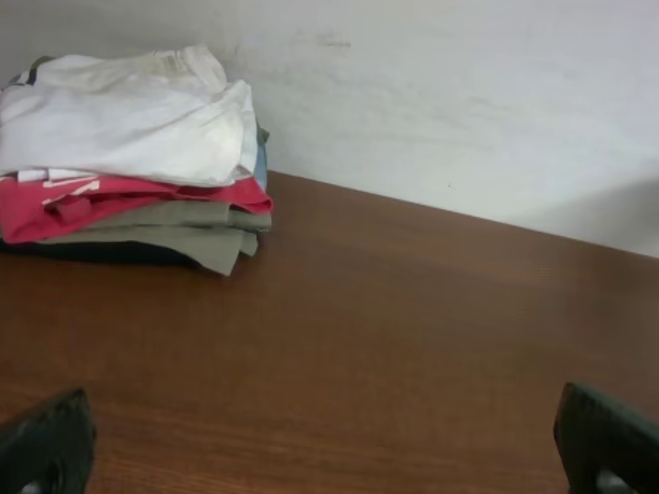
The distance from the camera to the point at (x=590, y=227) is 25 inches.
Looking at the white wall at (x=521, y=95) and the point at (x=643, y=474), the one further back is the white wall at (x=521, y=95).
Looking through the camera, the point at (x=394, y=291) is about 18 inches away.
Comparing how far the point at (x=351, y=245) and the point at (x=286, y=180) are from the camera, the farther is the point at (x=286, y=180).
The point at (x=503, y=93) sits 22 inches from the camera.
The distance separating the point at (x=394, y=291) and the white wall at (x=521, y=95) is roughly 12 inches.
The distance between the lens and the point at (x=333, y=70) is 22 inches.
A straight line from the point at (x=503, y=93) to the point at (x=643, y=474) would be 22 inches long.
